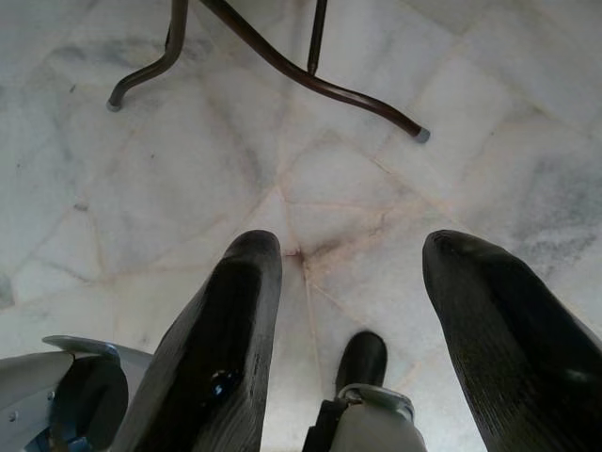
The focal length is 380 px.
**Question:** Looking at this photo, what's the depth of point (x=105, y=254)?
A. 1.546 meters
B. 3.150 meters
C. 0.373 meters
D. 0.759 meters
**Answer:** D

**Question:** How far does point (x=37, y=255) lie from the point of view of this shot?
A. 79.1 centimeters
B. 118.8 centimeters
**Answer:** A

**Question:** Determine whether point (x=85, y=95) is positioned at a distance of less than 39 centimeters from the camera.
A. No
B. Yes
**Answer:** A

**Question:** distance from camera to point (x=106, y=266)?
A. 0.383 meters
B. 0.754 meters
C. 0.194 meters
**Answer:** B

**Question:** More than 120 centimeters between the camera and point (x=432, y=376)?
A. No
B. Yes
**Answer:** A

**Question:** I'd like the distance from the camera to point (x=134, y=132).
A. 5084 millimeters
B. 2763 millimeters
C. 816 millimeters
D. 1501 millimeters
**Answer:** C

